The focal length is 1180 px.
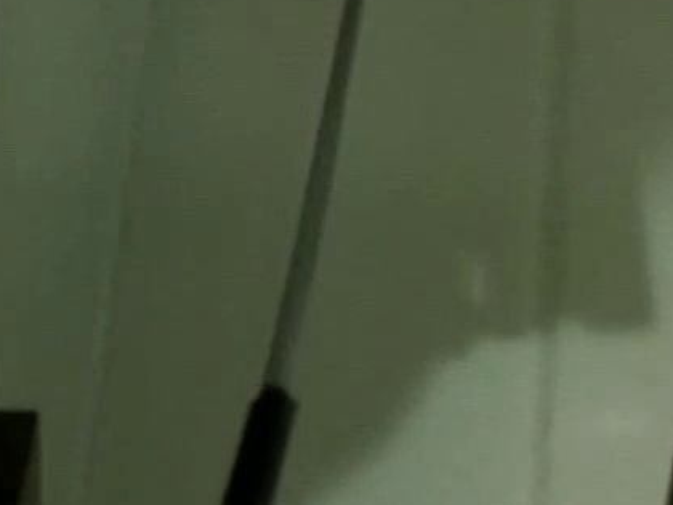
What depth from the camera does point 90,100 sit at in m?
0.225

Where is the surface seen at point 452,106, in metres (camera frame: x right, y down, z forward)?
(0.022, -0.029, 0.247)

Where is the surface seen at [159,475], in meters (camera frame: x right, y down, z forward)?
(-0.032, 0.040, 0.209)

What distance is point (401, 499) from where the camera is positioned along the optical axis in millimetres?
222

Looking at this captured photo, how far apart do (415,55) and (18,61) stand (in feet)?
0.264

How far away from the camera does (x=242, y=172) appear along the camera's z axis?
0.755ft

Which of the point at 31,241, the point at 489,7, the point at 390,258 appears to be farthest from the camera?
the point at 489,7

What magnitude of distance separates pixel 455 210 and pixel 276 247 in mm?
38

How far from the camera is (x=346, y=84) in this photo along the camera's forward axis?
0.793 ft

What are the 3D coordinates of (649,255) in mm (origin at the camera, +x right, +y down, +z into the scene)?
(61, 1, 251)

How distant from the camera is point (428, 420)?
0.748 ft

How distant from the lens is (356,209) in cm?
23.5

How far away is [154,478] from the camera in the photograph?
0.686 feet

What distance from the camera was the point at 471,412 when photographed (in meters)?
0.231

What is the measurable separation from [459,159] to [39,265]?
0.285 ft

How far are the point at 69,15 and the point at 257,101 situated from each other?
40 millimetres

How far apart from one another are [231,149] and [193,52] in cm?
2.1

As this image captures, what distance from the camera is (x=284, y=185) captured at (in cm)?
23.2

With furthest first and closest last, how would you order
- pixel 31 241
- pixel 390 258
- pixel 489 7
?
1. pixel 489 7
2. pixel 390 258
3. pixel 31 241

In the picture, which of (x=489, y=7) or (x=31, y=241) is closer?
(x=31, y=241)

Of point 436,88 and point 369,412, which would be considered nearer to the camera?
point 369,412
